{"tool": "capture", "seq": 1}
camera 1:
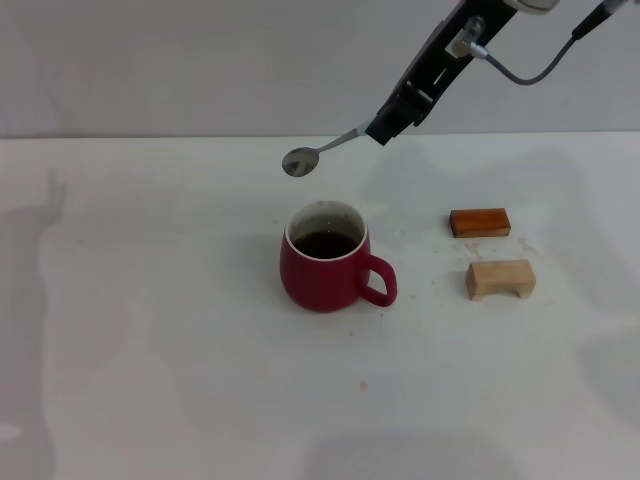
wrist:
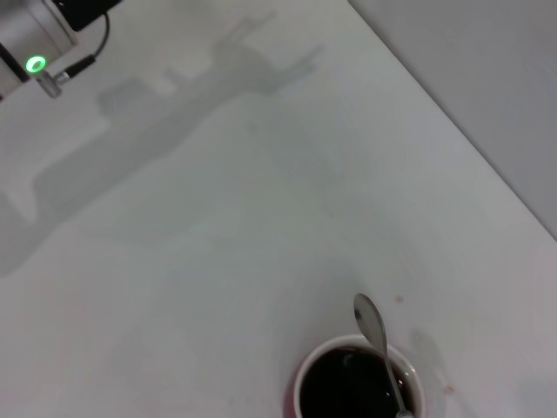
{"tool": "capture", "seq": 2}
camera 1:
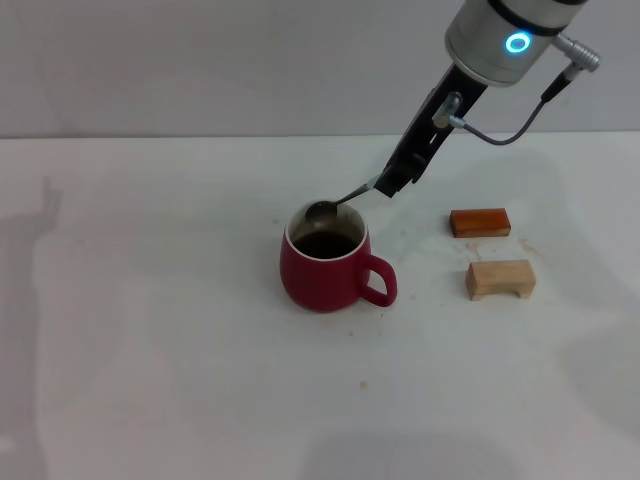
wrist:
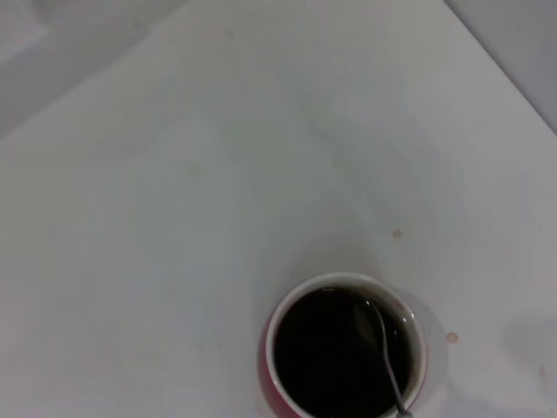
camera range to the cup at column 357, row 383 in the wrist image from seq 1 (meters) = 0.37
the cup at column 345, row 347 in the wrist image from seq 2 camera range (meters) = 0.31
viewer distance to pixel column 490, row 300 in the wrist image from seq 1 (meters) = 0.43
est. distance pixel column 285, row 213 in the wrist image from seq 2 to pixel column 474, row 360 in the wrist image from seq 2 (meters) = 0.16
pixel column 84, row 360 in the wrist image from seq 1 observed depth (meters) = 0.41
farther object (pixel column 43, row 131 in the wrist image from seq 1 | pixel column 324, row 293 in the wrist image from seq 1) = pixel column 43, row 131 in the wrist image from seq 1
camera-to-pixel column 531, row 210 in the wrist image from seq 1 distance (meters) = 0.46
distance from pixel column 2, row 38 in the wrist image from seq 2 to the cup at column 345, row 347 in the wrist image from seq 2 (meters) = 0.37
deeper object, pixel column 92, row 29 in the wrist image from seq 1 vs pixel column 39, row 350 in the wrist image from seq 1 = pixel column 92, row 29 in the wrist image from seq 1
